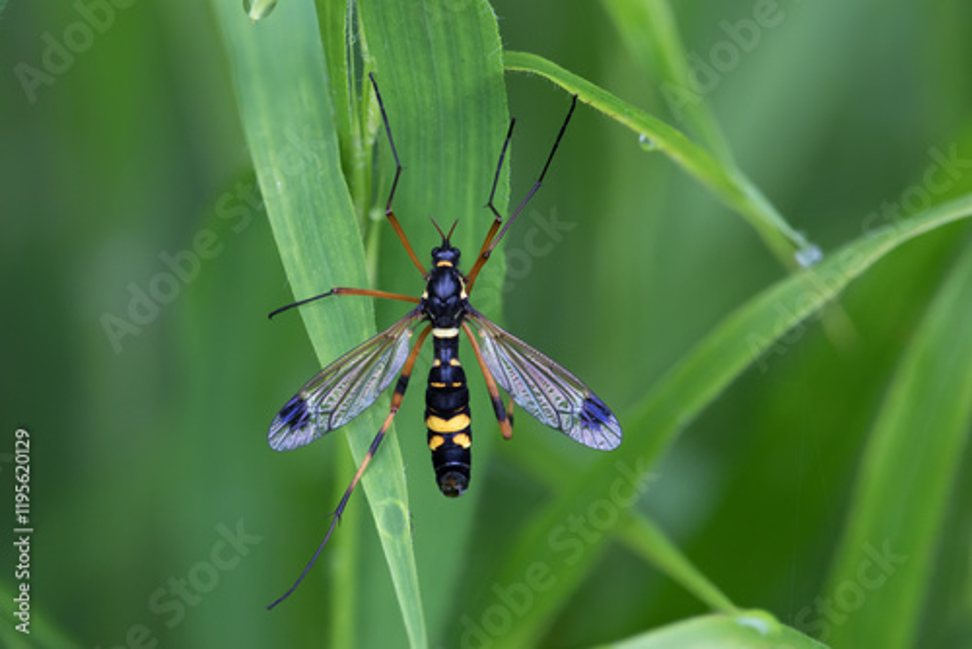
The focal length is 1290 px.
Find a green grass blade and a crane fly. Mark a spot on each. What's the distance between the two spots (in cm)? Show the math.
Green grass blade: pixel (679, 154), depth ≈ 8.7 cm
Crane fly: pixel (448, 370), depth ≈ 9.3 cm
Difference in the image plane ≈ 2.2 cm
Depth difference = 9.3 - 8.7 = 0.6 cm
Distance = √(difference in the image plane² + depth difference²) = √(2.2² + 0.6²) = 2.3 cm
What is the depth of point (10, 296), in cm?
10.7
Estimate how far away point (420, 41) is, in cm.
8.0
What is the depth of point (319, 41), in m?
0.081
